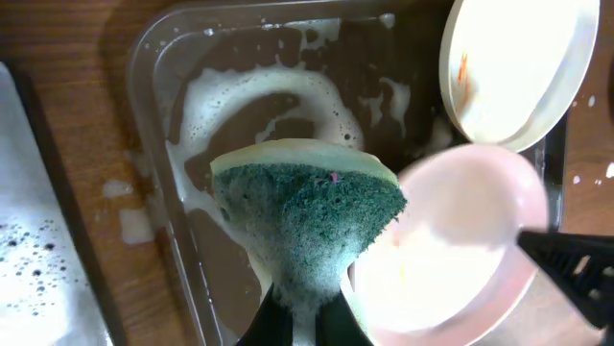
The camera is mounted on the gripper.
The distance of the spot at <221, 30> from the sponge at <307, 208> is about 0.175 m.
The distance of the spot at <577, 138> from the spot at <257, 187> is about 0.459 m.
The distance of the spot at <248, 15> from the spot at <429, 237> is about 0.231 m.
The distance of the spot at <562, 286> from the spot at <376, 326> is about 0.156 m.
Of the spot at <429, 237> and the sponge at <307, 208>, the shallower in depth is the sponge at <307, 208>.
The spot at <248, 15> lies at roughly 0.210 m from the camera.
